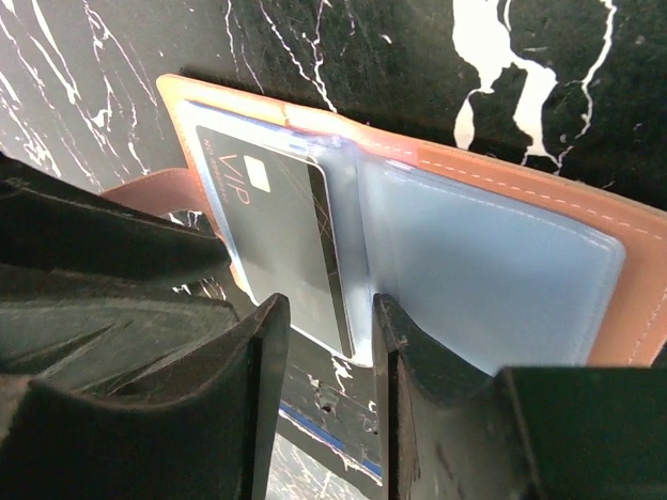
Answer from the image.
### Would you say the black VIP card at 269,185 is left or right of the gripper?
left

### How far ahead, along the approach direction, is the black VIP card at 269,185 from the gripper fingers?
0.02 m

